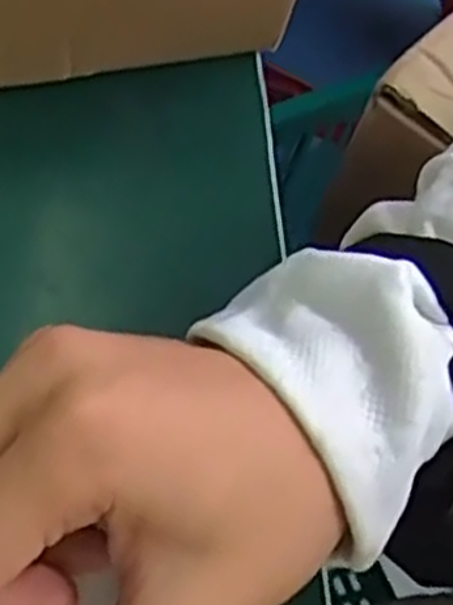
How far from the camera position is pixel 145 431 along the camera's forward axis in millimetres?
199

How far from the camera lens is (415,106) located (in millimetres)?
360

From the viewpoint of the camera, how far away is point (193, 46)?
33.3 cm

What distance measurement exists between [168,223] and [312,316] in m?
0.140

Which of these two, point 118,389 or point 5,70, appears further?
point 5,70

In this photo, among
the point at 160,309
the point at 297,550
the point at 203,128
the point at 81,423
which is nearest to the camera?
the point at 81,423

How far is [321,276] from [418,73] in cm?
15.0

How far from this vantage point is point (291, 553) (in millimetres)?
225

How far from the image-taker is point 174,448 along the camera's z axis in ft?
0.666

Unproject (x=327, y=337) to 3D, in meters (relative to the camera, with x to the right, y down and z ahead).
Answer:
(0.026, 0.009, 0.243)

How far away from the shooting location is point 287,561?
0.224m

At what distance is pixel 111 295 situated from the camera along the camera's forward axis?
0.384 m

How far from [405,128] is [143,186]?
4.17 inches

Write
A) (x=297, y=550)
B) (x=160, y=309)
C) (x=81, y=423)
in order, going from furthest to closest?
(x=160, y=309)
(x=297, y=550)
(x=81, y=423)

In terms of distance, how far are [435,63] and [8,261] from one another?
190mm

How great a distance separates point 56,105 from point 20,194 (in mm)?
41

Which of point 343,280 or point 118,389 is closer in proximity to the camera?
point 118,389

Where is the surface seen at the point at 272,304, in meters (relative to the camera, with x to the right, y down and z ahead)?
(0.012, 0.000, 0.254)

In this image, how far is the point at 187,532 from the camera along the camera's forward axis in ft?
0.681

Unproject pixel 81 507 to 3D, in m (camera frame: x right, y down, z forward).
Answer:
(-0.030, 0.043, 0.193)

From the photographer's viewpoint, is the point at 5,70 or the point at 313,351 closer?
the point at 313,351

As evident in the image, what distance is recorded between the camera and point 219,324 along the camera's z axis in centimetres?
25.5
